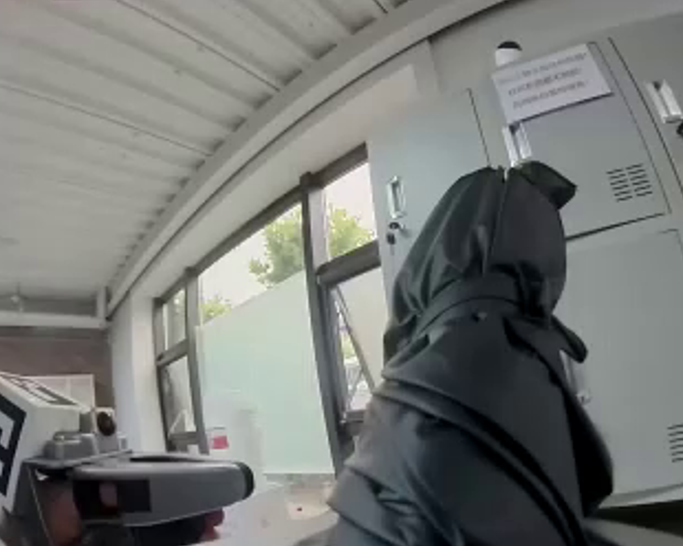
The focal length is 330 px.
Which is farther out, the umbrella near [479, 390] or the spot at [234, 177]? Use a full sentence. Ranking the umbrella near [479, 390] and the spot at [234, 177] by depth, the farther comes out as the spot at [234, 177].
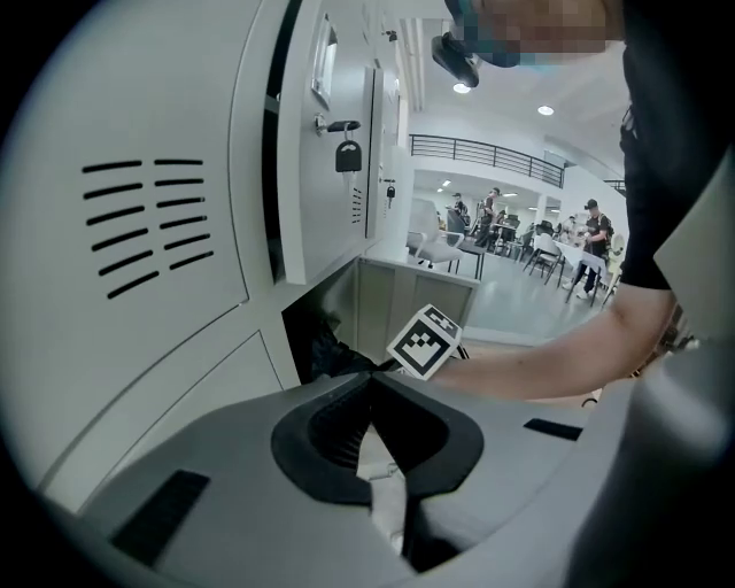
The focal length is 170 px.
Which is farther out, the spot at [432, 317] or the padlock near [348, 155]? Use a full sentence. Ranking the spot at [432, 317] and the padlock near [348, 155] by depth, the farther comes out as the spot at [432, 317].
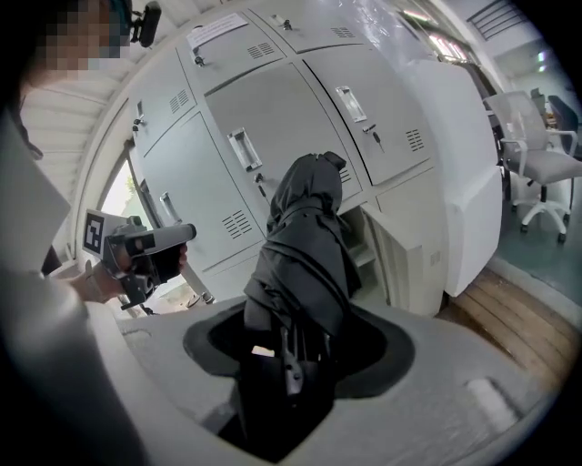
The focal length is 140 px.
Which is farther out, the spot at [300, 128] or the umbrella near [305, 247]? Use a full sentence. Ranking the spot at [300, 128] and the umbrella near [305, 247] by depth, the farther comes out as the spot at [300, 128].
